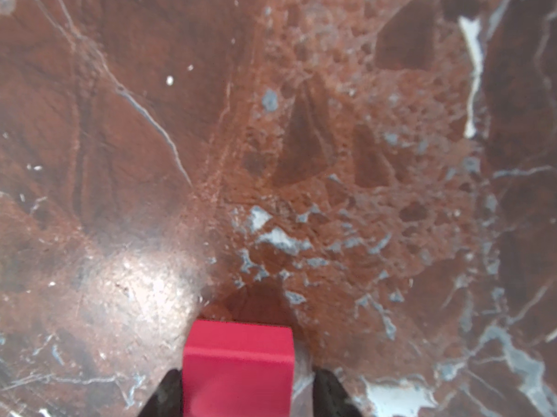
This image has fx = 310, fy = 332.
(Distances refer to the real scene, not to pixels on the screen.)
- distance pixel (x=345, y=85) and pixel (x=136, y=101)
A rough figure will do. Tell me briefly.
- approx 0.06 m
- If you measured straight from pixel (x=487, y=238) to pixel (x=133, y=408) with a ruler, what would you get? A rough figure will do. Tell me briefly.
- approx 0.12 m
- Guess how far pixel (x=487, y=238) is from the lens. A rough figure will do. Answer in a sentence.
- It's about 0.09 m away.
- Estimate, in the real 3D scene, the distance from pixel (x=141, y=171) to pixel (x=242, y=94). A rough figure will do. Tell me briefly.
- Somewhere around 0.03 m.
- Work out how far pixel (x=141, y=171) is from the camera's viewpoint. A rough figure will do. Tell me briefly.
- 0.09 m.
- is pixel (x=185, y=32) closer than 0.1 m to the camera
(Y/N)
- Y.
